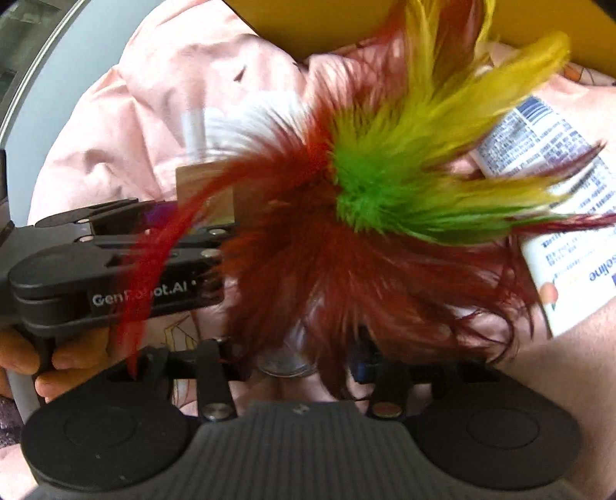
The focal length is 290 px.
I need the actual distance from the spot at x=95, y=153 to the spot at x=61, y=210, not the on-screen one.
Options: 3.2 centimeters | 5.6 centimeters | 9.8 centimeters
5.6 centimeters

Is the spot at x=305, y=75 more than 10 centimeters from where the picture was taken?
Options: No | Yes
Yes

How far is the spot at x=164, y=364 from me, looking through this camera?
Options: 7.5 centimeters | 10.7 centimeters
7.5 centimeters

